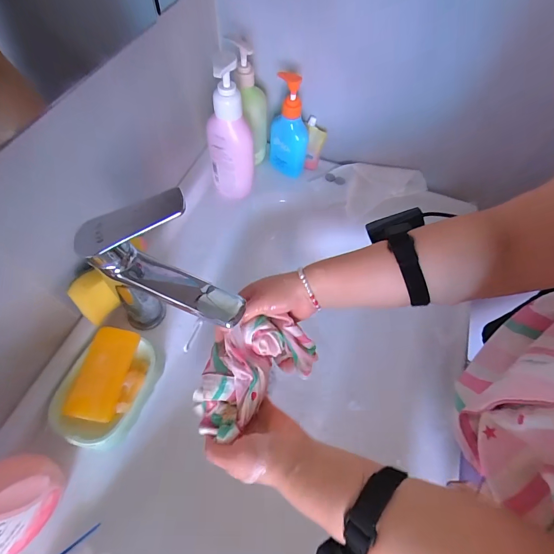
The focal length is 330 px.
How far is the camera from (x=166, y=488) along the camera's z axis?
457 millimetres

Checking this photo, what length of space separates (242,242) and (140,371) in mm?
301

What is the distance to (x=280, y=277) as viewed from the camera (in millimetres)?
433

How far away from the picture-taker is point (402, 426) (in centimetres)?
47.4

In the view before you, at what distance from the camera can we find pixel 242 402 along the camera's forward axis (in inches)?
15.66

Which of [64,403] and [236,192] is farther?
[236,192]

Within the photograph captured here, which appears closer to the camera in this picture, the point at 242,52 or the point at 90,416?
the point at 90,416

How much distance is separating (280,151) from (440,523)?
54.7cm

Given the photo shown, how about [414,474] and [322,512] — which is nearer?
[322,512]

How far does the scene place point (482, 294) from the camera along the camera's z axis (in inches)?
14.28

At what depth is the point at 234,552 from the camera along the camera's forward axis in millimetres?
420

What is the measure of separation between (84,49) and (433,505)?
82.3cm

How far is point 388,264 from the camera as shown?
0.379 m

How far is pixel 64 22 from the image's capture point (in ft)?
1.786

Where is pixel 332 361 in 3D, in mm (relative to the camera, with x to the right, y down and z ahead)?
(97, 148, 579)

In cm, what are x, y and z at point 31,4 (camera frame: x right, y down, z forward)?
(-39.5, -43.8, 53.1)

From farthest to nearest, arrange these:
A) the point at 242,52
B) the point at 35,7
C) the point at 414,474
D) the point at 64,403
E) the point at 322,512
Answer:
the point at 35,7, the point at 242,52, the point at 414,474, the point at 64,403, the point at 322,512

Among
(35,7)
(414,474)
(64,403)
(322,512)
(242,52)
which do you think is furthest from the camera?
(35,7)

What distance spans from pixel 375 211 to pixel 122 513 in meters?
0.595

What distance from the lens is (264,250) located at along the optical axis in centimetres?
63.0

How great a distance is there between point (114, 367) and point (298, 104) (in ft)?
1.521

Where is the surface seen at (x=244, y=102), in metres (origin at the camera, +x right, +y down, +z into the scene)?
(-0.051, -0.272, 0.516)

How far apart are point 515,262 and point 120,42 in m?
0.648
